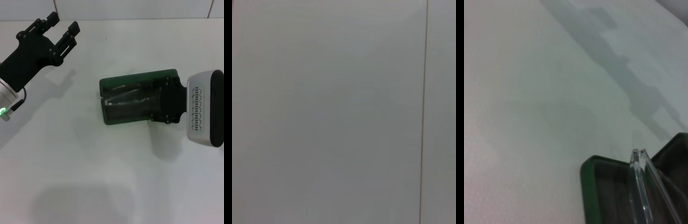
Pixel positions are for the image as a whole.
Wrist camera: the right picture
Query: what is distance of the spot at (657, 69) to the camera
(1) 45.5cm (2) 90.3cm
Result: 1
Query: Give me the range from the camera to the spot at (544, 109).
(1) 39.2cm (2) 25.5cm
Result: 2
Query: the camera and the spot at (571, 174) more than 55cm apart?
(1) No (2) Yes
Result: 1
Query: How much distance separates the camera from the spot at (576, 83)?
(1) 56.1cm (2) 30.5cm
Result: 2
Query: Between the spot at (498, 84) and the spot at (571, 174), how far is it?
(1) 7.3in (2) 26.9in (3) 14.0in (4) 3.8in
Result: 4
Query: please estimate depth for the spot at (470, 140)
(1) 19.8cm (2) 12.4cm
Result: 1
